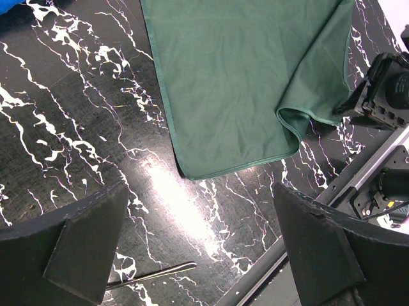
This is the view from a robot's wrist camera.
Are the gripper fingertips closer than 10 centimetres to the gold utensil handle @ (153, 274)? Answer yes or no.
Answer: No.
